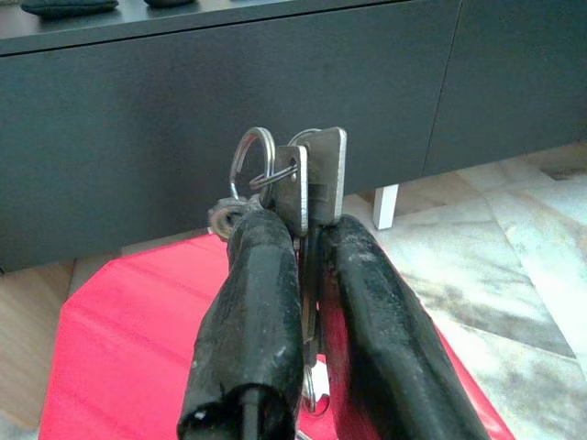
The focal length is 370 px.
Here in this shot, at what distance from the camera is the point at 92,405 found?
0.739ft

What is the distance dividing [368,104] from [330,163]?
0.542m

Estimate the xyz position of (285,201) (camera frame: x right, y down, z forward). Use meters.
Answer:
(-0.002, -0.004, 0.088)

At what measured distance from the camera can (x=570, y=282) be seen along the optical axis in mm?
797

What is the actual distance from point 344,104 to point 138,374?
474mm

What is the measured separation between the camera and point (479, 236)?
905mm

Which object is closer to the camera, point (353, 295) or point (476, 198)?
point (353, 295)

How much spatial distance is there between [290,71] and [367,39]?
119 mm

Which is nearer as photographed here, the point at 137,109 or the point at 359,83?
the point at 137,109

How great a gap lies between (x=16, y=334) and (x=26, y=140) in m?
0.364

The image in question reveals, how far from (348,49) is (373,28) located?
4.3cm

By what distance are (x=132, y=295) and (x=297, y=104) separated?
0.376 meters

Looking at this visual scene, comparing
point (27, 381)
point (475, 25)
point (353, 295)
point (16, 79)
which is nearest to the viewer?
point (353, 295)

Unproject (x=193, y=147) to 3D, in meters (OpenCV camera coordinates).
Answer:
(-0.149, -0.106, 0.550)

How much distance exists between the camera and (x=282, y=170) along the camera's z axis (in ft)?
0.297

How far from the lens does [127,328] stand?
26.3 cm

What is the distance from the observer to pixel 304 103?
0.554 m

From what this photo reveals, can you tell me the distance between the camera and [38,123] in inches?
18.59

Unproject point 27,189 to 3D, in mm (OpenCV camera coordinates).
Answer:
(-378, -41, 524)

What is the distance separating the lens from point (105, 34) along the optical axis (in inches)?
16.95

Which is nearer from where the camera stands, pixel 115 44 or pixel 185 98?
pixel 115 44

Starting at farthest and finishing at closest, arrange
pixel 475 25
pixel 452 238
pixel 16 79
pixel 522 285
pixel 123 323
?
pixel 452 238 → pixel 522 285 → pixel 475 25 → pixel 16 79 → pixel 123 323

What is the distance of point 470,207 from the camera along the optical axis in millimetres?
980
